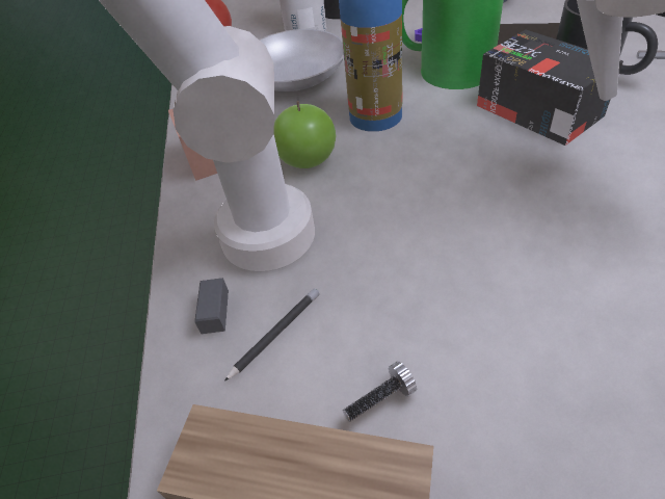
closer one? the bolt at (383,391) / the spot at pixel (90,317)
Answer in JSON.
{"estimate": "bolt at (383,391)"}
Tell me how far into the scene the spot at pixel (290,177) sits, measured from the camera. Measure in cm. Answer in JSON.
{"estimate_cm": 53.7}
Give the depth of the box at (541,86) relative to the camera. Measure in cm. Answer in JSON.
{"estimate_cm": 50.8}
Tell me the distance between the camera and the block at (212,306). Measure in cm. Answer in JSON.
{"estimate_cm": 40.3}
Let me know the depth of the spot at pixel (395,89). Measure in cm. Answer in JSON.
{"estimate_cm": 54.8}
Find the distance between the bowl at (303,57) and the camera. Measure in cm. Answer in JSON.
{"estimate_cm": 70.5}
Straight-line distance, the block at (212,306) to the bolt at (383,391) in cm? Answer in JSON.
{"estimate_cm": 15.4}
